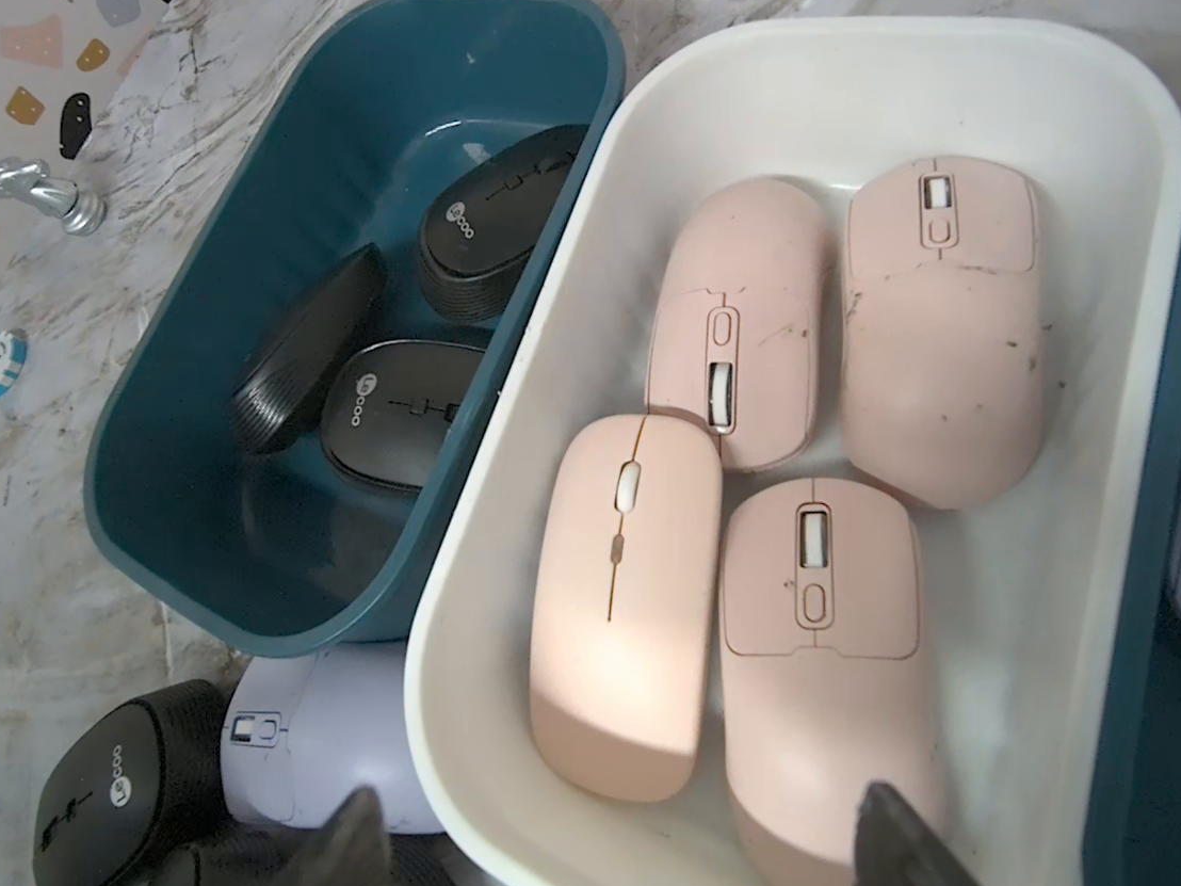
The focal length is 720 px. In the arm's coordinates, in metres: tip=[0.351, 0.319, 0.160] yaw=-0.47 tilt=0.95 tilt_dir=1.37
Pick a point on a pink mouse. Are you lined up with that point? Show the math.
Pink mouse: at (820, 601)
Where the gripper would land if lowered straight down: (769, 807)
Offset right in the image ≈ 0.018 m
Offset up in the image ≈ 0.048 m
Image right, in the arm's axes = (cos(yaw), sin(yaw)) = (cos(-0.47), sin(-0.47)) = (0.892, -0.453)
Image up, in the arm's axes = (-sin(yaw), cos(yaw)) = (0.453, 0.892)
Move = offset right × image right + offset up × image up = 0.018 × (0.892, -0.453) + 0.048 × (0.453, 0.892) = (0.038, 0.035) m
Target = tip + move = (0.351, 0.319) + (0.038, 0.035) = (0.389, 0.354) m
Distance to move = √(0.038² + 0.035²) = 0.052 m
Lined up (within 0.02 m)? 0.052 ≥ 0.02, so no
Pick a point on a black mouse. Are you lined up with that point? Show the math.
Black mouse: at (485, 220)
Where the gripper would land if lowered straight down: (769, 807)
Offset right in the image ≈ -0.097 m
Offset up in the image ≈ 0.197 m
Image right, in the arm's axes = (cos(yaw), sin(yaw)) = (cos(-0.47), sin(-0.47)) = (0.892, -0.453)
Image up, in the arm's axes = (-sin(yaw), cos(yaw)) = (0.453, 0.892)
Move = offset right × image right + offset up × image up = -0.097 × (0.892, -0.453) + 0.197 × (0.453, 0.892) = (0.003, 0.220) m
Target = tip + move = (0.351, 0.319) + (0.003, 0.220) = (0.354, 0.539) m
Distance to move = √(0.003² + 0.220²) = 0.220 m
Lined up (within 0.02 m)? 0.220 ≥ 0.02, so no
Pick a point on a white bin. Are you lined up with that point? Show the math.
White bin: at (812, 99)
Where the gripper would land if lowered straight down: (769, 807)
Offset right in the image ≈ 0.034 m
Offset up in the image ≈ 0.204 m
Image right, in the arm's axes = (cos(yaw), sin(yaw)) = (cos(-0.47), sin(-0.47)) = (0.892, -0.453)
Image up, in the arm's axes = (-sin(yaw), cos(yaw)) = (0.453, 0.892)
Move = offset right × image right + offset up × image up = 0.034 × (0.892, -0.453) + 0.204 × (0.453, 0.892) = (0.123, 0.167) m
Target = tip + move = (0.351, 0.319) + (0.123, 0.167) = (0.474, 0.486) m
Distance to move = √(0.123² + 0.167²) = 0.207 m
Lined up (within 0.02 m)? 0.207 ≥ 0.02, so no
